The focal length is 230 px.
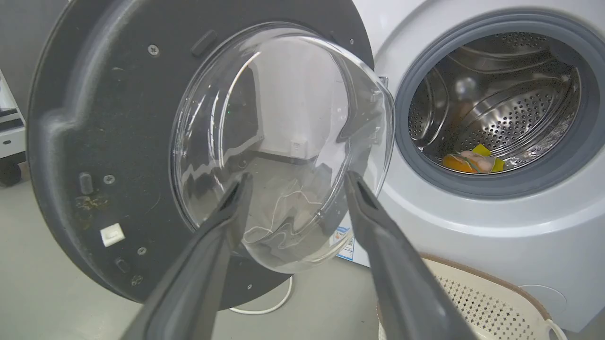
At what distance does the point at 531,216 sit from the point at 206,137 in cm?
60.0

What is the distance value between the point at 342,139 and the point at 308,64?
10.3 cm

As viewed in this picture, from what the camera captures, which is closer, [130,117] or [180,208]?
[130,117]

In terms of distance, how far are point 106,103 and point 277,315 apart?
0.62m

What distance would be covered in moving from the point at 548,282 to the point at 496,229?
155 mm

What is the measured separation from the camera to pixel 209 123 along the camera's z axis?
0.21 m

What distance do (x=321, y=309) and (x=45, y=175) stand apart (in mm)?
627

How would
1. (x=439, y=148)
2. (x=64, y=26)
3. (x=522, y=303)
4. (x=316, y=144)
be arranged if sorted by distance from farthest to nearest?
(x=439, y=148) > (x=522, y=303) > (x=316, y=144) > (x=64, y=26)

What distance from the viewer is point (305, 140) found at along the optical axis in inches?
10.67

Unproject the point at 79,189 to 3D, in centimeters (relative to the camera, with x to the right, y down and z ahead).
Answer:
(-16.9, 1.8, 16.9)

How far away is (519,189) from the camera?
0.43 meters

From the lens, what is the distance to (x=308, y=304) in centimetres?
61.5

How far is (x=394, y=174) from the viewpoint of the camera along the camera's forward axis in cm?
53.1

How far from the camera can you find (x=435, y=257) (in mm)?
544

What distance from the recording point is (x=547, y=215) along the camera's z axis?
16.52 inches

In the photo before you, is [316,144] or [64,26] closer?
[64,26]

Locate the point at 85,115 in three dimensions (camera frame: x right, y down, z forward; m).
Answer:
(-0.158, -0.037, 0.163)

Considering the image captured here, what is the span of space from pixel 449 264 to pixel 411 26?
518 mm

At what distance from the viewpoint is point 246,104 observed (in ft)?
0.73

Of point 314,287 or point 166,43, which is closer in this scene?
point 166,43

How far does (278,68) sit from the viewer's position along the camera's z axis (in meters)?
0.23

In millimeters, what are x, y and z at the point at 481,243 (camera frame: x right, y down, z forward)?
(390, 169, 485)

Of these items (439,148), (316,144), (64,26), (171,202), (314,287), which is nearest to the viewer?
(64,26)
